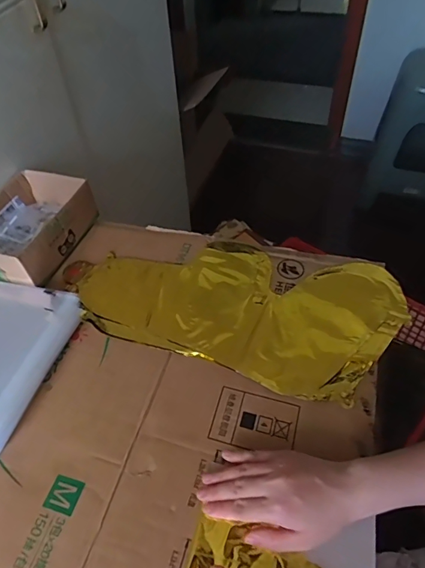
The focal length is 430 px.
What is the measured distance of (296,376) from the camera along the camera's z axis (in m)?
0.509

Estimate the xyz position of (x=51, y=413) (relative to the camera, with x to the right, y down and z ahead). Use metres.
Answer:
(-0.189, 0.152, 0.485)

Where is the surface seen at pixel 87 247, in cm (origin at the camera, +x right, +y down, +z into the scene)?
(-19.7, -5.6, 66.9)

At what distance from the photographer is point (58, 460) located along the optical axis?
1.472ft

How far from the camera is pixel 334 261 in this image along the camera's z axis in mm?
636

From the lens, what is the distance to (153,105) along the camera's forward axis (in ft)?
4.247

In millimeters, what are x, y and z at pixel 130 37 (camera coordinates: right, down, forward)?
(-217, -645, 1148)

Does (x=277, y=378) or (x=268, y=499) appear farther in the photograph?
(x=277, y=378)

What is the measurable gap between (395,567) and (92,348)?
46.2cm

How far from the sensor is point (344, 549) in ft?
1.281

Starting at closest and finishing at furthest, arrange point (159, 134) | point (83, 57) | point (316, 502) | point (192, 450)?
point (316, 502)
point (192, 450)
point (83, 57)
point (159, 134)

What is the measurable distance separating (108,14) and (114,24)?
0.024m

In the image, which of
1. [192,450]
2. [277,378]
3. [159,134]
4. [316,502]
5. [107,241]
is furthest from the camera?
[159,134]

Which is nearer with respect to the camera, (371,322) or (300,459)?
(300,459)

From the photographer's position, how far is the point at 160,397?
494 mm

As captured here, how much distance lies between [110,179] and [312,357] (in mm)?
1086

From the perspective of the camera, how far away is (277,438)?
46.4 centimetres

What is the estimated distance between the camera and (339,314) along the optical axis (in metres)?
0.573

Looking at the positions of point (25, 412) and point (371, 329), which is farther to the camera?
point (371, 329)

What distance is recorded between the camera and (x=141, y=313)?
22.48 inches

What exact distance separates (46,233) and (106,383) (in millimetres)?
241

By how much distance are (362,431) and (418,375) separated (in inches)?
15.10

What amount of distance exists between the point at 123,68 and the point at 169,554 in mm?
1202
